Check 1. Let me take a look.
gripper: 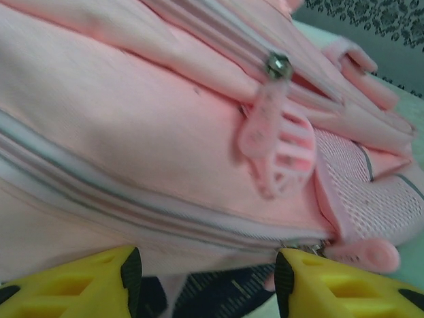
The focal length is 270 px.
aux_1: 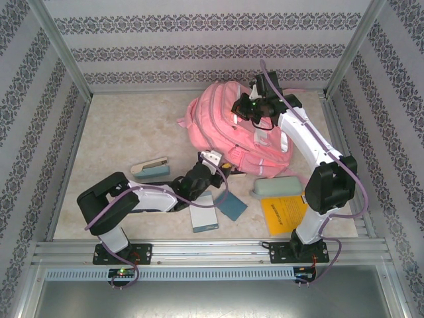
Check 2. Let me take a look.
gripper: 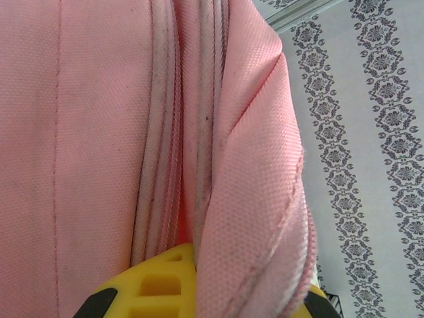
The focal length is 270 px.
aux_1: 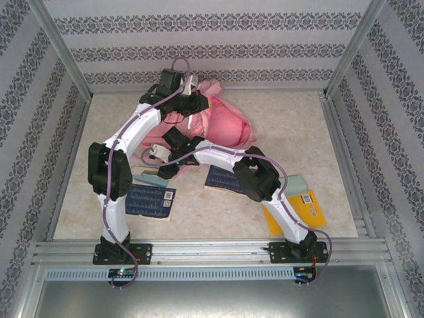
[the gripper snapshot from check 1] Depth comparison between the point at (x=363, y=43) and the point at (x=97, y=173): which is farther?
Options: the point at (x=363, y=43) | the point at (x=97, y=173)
the point at (x=363, y=43)
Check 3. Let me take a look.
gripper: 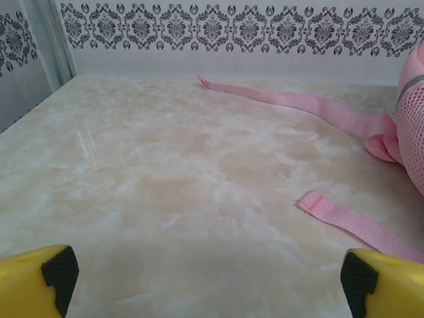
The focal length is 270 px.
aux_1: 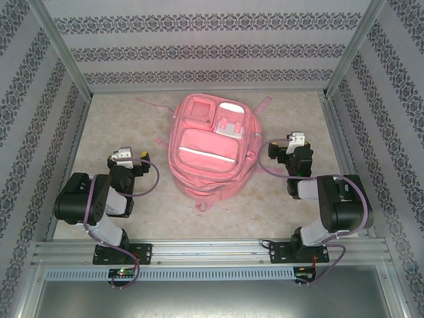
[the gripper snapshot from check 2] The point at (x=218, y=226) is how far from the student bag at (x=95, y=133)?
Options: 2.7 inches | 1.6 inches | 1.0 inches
2.7 inches
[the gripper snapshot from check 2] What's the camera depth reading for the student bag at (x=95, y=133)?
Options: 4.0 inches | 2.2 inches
4.0 inches
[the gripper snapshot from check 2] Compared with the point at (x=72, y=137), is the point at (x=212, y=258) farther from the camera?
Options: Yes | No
No
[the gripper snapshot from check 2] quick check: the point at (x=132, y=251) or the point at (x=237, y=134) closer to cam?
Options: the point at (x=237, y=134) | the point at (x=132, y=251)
the point at (x=237, y=134)
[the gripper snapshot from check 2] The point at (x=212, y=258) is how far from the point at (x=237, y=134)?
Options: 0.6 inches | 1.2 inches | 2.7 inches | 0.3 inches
1.2 inches
